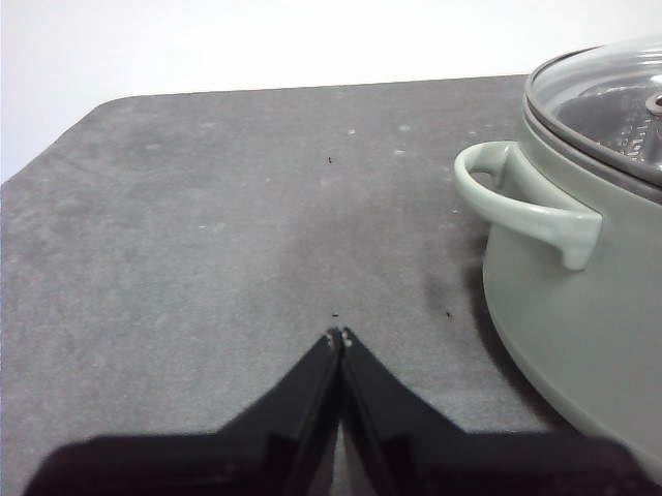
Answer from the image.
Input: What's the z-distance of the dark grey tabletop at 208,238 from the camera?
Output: roughly 39.2 cm
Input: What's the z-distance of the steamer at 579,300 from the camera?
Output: roughly 18.8 cm
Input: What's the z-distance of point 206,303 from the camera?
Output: roughly 32.4 cm
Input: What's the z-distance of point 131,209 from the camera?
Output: roughly 43.8 cm
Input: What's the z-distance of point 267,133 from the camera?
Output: roughly 57.8 cm
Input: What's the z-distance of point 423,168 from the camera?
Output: roughly 47.9 cm
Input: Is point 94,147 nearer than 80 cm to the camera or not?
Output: yep
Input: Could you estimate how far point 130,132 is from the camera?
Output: roughly 60.3 cm
